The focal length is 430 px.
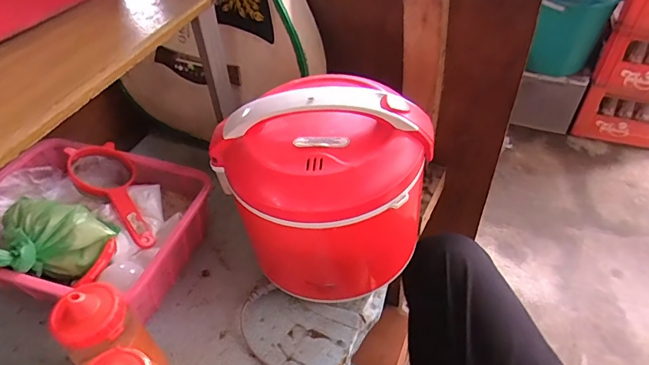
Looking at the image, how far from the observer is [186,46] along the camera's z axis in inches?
26.51

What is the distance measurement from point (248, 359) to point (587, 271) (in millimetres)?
1423

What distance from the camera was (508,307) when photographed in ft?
1.848

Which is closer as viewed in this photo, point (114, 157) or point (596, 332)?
point (114, 157)

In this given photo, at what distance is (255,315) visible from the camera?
0.551m

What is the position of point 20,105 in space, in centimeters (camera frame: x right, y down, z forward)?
(-27.4, -6.9, 38.9)

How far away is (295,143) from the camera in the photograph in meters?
0.449

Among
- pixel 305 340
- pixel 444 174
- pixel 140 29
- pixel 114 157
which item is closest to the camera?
pixel 140 29

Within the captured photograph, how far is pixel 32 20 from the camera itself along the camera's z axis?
19.37 inches

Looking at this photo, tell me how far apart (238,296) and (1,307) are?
315mm

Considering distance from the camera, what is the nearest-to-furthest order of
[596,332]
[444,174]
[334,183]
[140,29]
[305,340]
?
[334,183], [140,29], [305,340], [444,174], [596,332]

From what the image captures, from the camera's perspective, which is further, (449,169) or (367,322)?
(449,169)

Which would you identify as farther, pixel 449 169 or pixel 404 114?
pixel 449 169

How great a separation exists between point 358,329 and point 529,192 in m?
1.448

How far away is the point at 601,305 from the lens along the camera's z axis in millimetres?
1410

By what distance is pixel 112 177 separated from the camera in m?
0.625

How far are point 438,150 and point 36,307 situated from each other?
635mm

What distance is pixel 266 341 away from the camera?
53.4 cm

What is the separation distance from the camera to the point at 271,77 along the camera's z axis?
647 millimetres

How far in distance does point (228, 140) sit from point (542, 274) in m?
1.365

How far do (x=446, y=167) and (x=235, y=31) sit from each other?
420mm

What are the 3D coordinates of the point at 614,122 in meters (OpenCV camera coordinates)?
(1.272, -0.264, 1.891)

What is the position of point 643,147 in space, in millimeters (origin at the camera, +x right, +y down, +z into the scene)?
(1478, -162, 2001)
